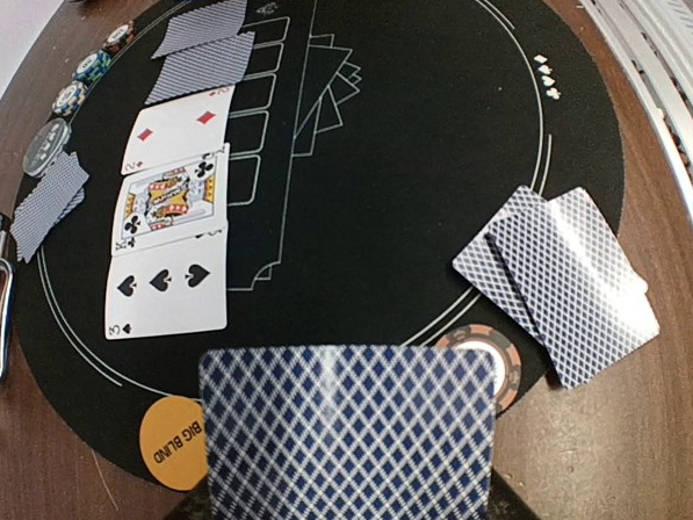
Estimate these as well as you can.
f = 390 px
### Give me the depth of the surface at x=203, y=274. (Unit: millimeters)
About 200 millimeters.

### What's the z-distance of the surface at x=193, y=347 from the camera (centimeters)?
About 18.7 centimeters.

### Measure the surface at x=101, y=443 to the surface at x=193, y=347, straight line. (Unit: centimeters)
About 8.7 centimeters.

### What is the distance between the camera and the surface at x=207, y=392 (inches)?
About 2.6 inches.

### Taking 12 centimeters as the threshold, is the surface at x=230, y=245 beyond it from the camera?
Yes.

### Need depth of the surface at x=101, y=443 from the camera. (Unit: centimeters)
About 17.7 centimeters.

